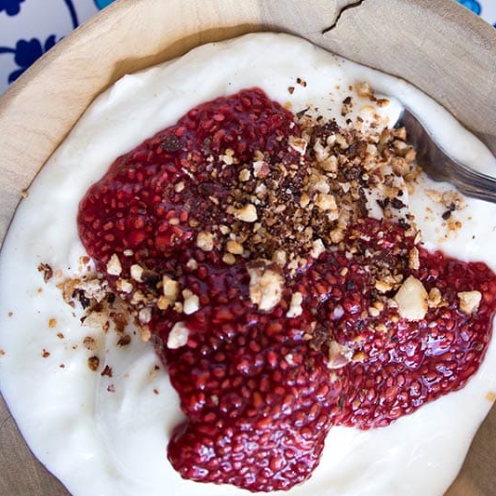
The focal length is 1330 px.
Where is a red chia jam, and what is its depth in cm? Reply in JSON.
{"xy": [280, 286], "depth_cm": 31.3}
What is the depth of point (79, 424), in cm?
33.2
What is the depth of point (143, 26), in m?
0.344
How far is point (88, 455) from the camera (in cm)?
33.3
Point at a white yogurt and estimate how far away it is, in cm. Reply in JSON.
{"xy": [146, 402], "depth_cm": 31.9}
